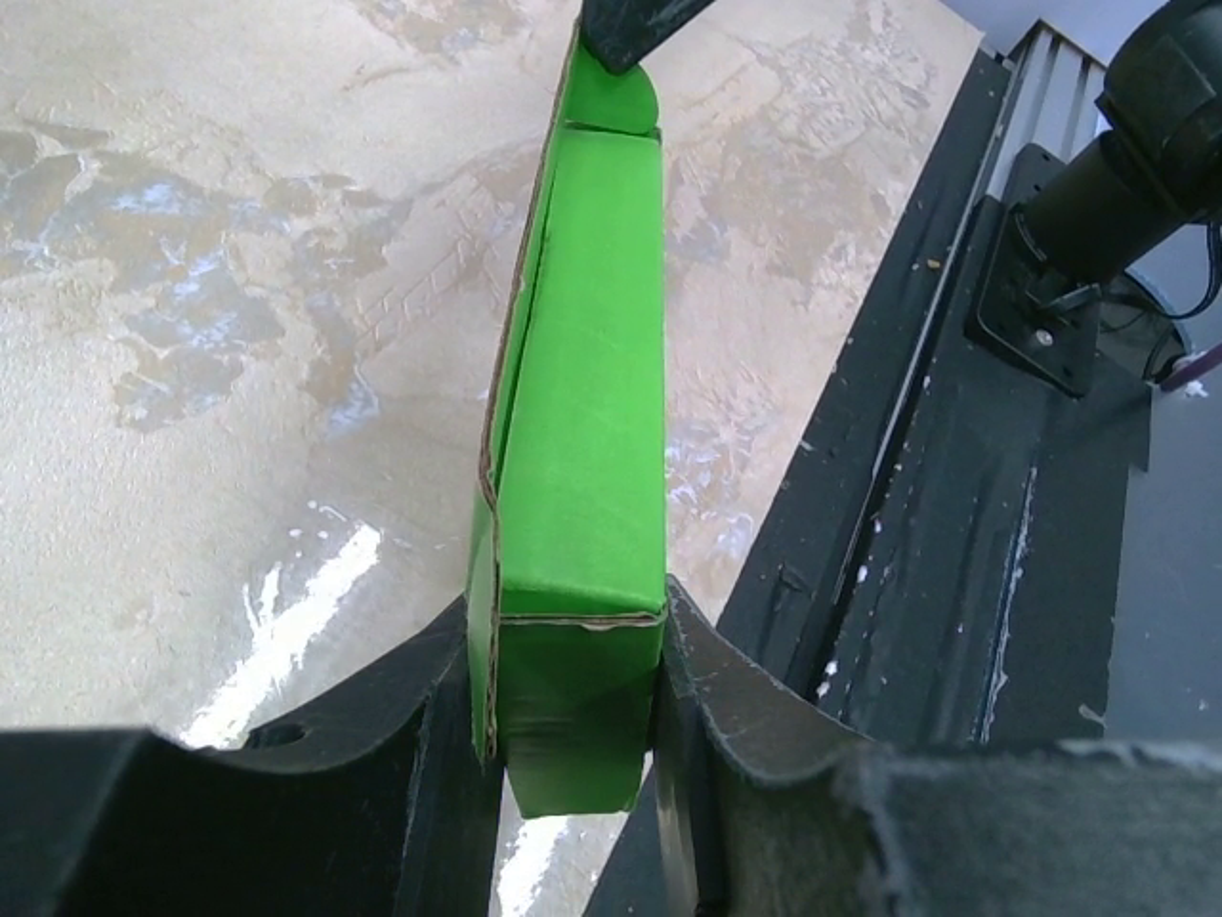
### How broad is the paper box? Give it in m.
0.026 metres

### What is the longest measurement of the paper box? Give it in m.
0.153 metres

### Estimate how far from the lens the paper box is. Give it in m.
0.111 metres

